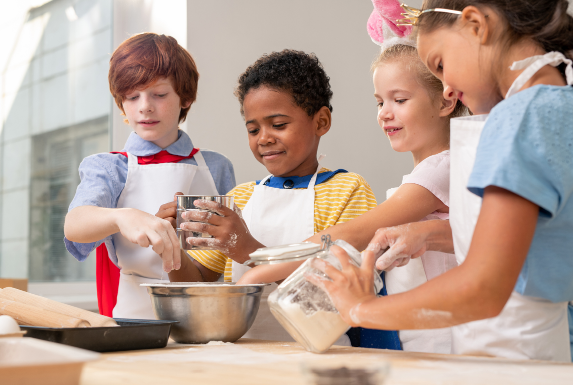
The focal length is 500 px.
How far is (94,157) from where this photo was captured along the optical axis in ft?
4.45

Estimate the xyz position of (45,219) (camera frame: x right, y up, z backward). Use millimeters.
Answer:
(-1029, -113, -2146)

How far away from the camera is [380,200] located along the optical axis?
2225 millimetres

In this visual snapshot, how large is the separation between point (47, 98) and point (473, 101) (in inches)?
77.7

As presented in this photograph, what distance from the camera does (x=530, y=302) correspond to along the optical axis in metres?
0.70

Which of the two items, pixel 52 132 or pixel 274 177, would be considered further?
pixel 52 132

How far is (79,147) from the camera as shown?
7.32ft

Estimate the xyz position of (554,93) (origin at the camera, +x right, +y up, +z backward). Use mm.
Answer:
(345, 127, -648)

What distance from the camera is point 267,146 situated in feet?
4.14

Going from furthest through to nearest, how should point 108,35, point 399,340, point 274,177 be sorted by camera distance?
point 108,35 → point 274,177 → point 399,340

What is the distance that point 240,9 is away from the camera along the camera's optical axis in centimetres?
201

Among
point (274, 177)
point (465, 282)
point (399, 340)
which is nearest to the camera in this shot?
point (465, 282)

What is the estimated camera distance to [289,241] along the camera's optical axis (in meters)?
1.22

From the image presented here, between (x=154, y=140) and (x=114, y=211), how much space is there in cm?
39

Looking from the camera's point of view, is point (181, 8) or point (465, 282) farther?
point (181, 8)

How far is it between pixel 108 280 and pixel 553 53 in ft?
4.03

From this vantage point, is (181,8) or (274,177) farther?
(181,8)

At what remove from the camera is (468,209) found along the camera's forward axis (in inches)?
29.4

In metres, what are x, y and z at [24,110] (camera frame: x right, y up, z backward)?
(-1.13, 0.35, -2.17)

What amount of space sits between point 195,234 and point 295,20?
140 centimetres

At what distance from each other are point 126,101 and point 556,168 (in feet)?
3.53

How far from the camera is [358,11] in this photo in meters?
2.20

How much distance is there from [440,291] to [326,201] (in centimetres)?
64
